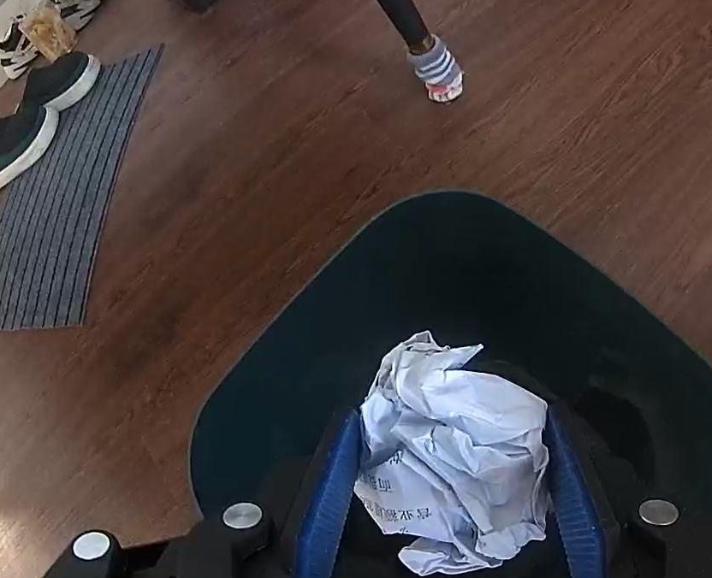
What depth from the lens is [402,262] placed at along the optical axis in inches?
11.77

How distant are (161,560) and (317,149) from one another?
0.641 metres

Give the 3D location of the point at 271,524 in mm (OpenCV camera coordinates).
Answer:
(-15, 38, 80)

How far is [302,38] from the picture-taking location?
0.776 m

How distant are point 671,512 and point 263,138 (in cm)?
71.8

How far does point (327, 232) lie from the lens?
24.41 inches

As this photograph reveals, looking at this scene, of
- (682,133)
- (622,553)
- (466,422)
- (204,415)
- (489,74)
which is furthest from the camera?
(489,74)

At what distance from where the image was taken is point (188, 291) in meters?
0.662

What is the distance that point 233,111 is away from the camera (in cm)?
76.0

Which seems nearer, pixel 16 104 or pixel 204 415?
pixel 204 415

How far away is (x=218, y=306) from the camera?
636 mm

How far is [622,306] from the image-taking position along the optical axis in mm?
216

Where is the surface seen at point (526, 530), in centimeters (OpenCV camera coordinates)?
(3.5, 5.3, 10.2)

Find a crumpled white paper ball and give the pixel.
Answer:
(459,454)

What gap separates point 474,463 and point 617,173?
0.527m

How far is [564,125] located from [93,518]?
0.789 metres

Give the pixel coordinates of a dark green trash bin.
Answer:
[665,377]

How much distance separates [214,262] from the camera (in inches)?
26.11

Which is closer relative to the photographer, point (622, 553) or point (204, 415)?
point (622, 553)
